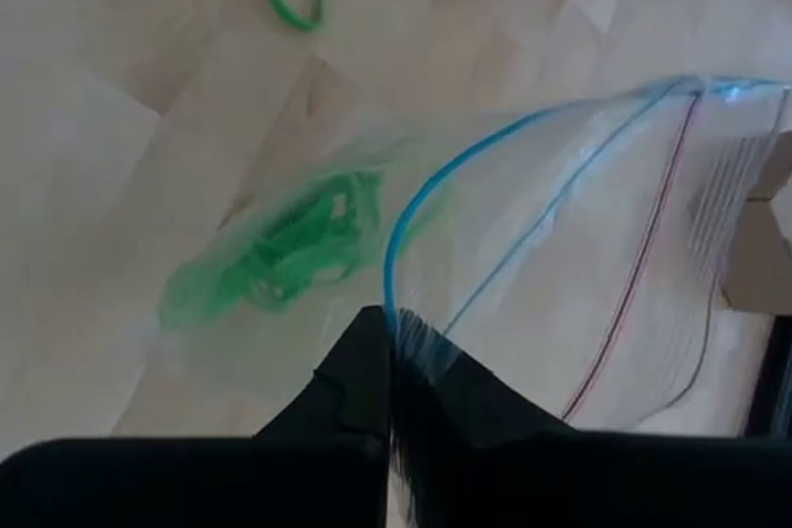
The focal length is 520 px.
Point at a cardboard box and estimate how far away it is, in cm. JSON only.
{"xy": [783, 259], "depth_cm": 36.5}
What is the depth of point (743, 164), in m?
0.40
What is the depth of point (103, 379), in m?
0.21
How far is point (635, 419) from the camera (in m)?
0.37
